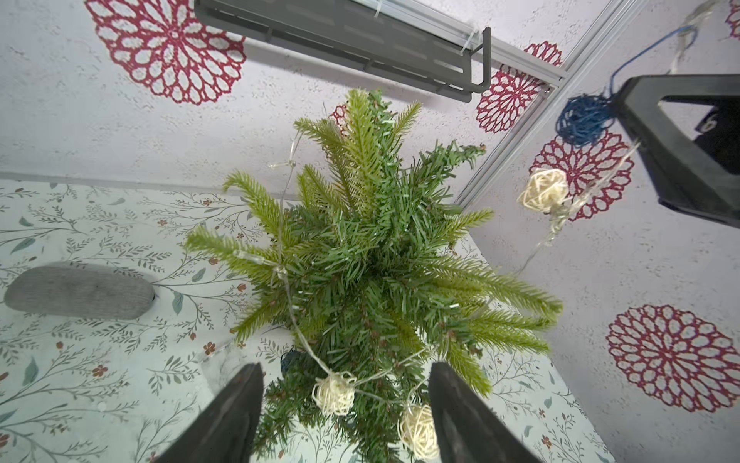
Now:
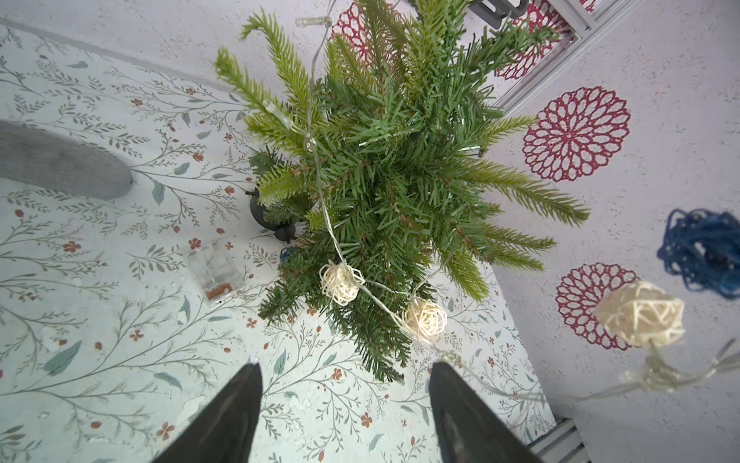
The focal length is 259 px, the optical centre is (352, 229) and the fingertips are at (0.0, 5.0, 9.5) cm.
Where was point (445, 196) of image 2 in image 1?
[415, 302]
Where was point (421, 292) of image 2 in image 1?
[420, 392]
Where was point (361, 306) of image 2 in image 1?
[362, 411]
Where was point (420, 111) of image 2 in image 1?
[379, 226]
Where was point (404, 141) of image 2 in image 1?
[373, 251]
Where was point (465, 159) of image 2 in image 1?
[431, 260]
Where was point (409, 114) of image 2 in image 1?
[369, 230]
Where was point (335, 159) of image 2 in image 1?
[308, 280]
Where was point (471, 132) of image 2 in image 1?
[431, 236]
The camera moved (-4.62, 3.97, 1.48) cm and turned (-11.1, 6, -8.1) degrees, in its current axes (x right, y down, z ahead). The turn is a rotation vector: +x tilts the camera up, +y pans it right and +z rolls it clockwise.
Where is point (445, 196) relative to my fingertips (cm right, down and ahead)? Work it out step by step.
In image 1: (415, 302)
Lens distortion: small
Without the rotation = (415, 302) rotated by (11.1, -6, 8.1) degrees = (378, 255)
Parallax in x = 378 - 445 = -67 px
Pixels from centre = 378 - 352 = 26 px
Depth = (focal length * move right - pixels from centre * move ahead) / parallax = (259 * (-4.62) - 26 * 1.48) / (-67) = (-1196.58 - 38.48) / (-67) = -1235.06 / (-67) = 18.4 cm
Right of the camera: about 6.7 cm
Down from the camera: about -2.2 cm
From the fingertips = (right, down, depth) - fingertips = (6.7, -2.2, 18.4) - (0.0, 5.0, 9.5) = (6.7, -7.2, 8.9) cm
Between the fingers? no
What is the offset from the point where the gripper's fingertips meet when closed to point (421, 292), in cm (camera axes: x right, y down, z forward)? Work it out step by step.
In image 1: (420, 392)
Lens distortion: small
Without the rotation = (420, 392) rotated by (11.1, -6, 8.1) degrees = (369, 332)
Parallax in x = 369 - 421 = -52 px
Pixels from centre = 369 - 352 = 17 px
Depth = (focal length * move right - pixels from centre * move ahead) / parallax = (259 * (-4.62) - 17 * 1.48) / (-52) = (-1196.58 - 25.16) / (-52) = -1221.74 / (-52) = 23.5 cm
Right of the camera: about 6.2 cm
Down from the camera: about 5.4 cm
From the fingertips = (right, down, depth) - fingertips = (6.2, 5.4, 23.5) - (0.0, 5.0, 9.5) = (6.2, 0.4, 14.0) cm
Between the fingers? no
